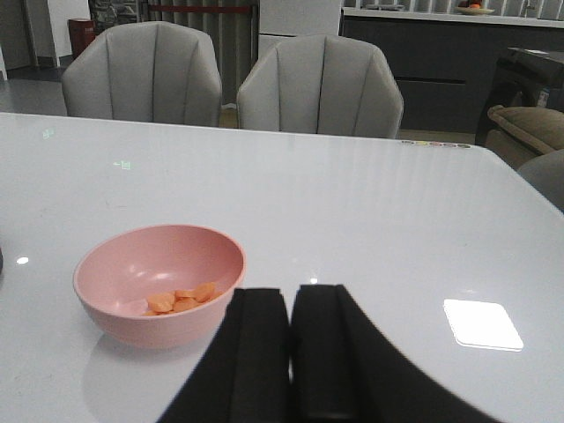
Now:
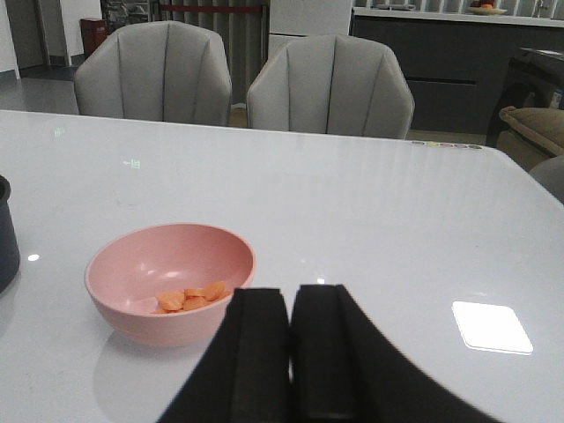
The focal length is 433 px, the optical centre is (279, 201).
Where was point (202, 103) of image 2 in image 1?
[192, 104]
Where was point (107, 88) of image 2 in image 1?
[96, 89]
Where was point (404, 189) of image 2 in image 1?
[394, 188]
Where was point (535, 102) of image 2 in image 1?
[522, 101]
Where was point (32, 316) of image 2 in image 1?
[20, 320]
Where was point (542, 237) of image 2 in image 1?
[530, 234]
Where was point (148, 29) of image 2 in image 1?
[137, 30]
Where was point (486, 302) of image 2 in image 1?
[475, 300]
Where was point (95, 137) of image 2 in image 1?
[84, 138]
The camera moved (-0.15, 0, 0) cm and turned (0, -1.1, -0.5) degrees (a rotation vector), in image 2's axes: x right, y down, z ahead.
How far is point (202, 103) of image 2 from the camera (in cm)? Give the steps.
Same point in image 1: (192, 104)
Lens distortion: small
Corrected for the turn = (192, 104) rotated by (0, 1.1, 0.5) degrees = (201, 104)
Shift in x = 201 - 202 = -1 px, too small to triangulate
Depth ≈ 133.4 cm
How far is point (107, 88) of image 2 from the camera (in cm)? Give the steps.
Same point in image 1: (96, 89)
Lens distortion: small
Corrected for the turn = (96, 89) rotated by (0, 1.1, 0.5) degrees = (107, 88)
Shift in x = 107 - 107 = 0 px, too small to triangulate
Depth ≈ 134.6 cm
